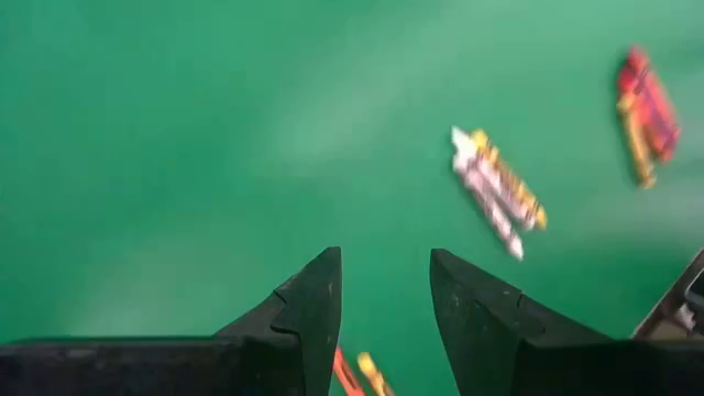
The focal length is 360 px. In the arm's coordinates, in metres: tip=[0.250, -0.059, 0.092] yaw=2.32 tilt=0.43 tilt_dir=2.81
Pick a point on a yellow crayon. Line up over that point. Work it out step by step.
Yellow crayon: at (519, 190)
Where the gripper would land: (308, 211)
Gap right in the image ~ 0.145 m
Gap up in the image ~ 0.006 m
Image right, in the arm's axes = (cos(yaw), sin(yaw)) = (cos(2.32), sin(2.32)) = (-0.681, 0.732)
Image up, in the arm's axes = (-sin(yaw), cos(yaw)) = (-0.732, -0.681)
Move = gap right * image right + gap up * image up = 0.145 * (-0.681, 0.732) + 0.006 * (-0.732, -0.681) = (-0.103, 0.102) m
Goal = tip + move = (0.250, -0.059) + (-0.103, 0.102) = (0.147, 0.043) m
Distance to move = sqrt((-0.103)**2 + 0.102**2) = 0.145 m
Lined up before moving (within 0.02 m)? 0.145 >= 0.02, so no
